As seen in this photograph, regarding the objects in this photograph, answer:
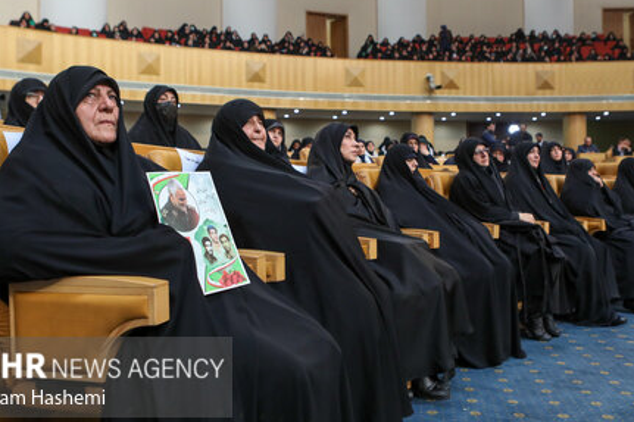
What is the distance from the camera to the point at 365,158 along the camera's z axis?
369 inches

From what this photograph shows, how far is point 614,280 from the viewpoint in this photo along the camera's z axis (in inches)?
169

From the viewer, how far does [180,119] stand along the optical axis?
14.6 meters

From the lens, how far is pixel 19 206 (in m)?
1.54

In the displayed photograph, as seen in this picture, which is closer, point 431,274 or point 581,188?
point 431,274

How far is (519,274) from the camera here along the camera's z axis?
3884 millimetres

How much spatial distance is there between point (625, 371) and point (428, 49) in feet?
41.8

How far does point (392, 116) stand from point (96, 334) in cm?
1473

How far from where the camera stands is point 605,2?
17316mm

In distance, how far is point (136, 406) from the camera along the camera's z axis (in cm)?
140

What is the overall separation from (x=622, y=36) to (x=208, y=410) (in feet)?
64.3

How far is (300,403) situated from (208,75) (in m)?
12.1

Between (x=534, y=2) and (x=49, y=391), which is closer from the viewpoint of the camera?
(x=49, y=391)

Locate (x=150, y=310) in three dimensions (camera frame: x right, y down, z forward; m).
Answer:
(-0.36, 0.22, 1.40)

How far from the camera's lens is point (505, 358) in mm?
3363

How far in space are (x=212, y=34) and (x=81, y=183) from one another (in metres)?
12.3

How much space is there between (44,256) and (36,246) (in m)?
0.03

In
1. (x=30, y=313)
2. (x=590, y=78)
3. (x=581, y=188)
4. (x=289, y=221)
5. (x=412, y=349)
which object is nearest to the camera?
(x=30, y=313)

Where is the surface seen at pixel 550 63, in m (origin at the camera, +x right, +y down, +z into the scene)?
(5.59, -3.52, 14.65)

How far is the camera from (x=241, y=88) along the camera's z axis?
13.2 metres

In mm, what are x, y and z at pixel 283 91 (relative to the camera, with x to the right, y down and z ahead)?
(-717, -2562, 13580)

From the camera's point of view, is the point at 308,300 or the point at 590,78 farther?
the point at 590,78

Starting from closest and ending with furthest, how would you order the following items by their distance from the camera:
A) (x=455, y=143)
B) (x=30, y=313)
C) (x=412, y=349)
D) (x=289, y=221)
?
(x=30, y=313), (x=289, y=221), (x=412, y=349), (x=455, y=143)
